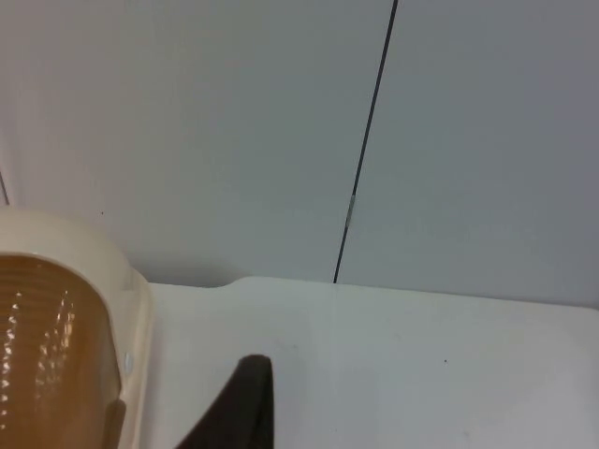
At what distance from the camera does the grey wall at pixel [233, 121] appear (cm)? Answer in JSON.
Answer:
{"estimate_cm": 58.3}
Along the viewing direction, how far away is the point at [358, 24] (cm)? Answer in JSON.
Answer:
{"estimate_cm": 51.2}
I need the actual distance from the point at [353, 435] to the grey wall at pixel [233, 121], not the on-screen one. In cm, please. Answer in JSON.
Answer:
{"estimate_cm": 34.2}
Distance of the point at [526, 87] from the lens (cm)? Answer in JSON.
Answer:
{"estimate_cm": 55.2}
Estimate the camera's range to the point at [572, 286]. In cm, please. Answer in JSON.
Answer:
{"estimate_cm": 74.7}
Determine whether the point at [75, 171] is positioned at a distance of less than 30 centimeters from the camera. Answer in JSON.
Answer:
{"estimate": false}
